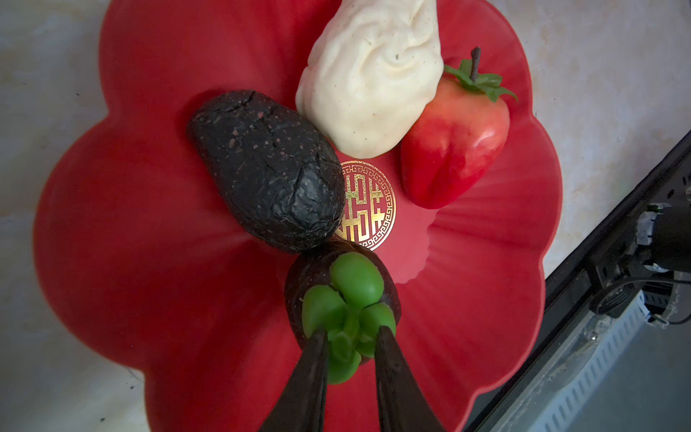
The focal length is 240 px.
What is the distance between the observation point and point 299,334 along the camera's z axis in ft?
0.371

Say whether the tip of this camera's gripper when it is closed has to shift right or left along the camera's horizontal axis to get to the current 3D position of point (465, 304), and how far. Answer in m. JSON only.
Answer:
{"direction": "right", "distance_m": 0.081}

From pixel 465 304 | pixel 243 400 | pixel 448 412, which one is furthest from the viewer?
pixel 465 304

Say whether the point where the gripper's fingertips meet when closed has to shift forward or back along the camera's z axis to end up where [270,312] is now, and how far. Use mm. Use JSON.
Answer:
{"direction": "forward", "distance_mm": 44}

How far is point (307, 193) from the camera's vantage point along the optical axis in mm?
102

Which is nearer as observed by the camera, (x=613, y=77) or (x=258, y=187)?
(x=258, y=187)

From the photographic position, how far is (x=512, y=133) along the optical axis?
0.160m

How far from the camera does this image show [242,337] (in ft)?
0.405

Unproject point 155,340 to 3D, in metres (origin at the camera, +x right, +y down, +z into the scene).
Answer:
(-0.075, 0.049, 0.094)

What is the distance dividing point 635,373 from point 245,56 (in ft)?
1.566

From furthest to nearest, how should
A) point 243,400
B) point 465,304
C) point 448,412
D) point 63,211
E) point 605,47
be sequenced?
point 605,47
point 465,304
point 448,412
point 243,400
point 63,211

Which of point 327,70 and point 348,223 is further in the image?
point 348,223

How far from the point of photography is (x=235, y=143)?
97mm

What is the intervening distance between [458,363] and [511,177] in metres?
0.123

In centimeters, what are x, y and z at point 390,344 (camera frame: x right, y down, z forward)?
(1.4, 4.4, 8.2)

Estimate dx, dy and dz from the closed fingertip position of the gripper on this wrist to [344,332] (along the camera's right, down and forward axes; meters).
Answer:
(-0.002, -0.005, -0.001)

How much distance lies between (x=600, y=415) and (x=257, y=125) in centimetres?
41.3

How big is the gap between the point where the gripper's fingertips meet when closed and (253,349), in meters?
0.061

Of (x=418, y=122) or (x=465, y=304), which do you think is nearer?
(x=418, y=122)

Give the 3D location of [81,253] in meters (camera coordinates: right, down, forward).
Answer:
(-0.093, 0.015, 0.084)

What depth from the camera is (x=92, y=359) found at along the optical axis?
12.2 centimetres

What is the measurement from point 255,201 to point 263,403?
91 mm

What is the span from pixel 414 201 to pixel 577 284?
0.699ft

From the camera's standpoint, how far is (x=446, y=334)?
0.162m

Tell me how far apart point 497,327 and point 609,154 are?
25.2 centimetres

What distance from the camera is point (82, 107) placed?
0.394 ft

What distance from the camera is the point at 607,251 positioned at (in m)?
0.245
